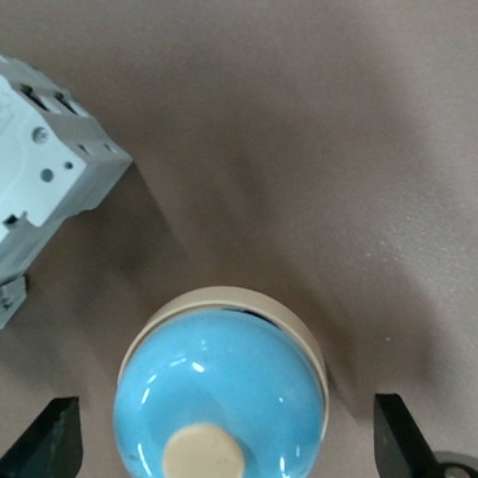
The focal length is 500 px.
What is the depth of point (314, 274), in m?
0.152
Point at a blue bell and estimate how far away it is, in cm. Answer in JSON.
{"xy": [220, 416], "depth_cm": 12.0}
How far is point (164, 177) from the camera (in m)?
0.151
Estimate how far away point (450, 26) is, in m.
0.139
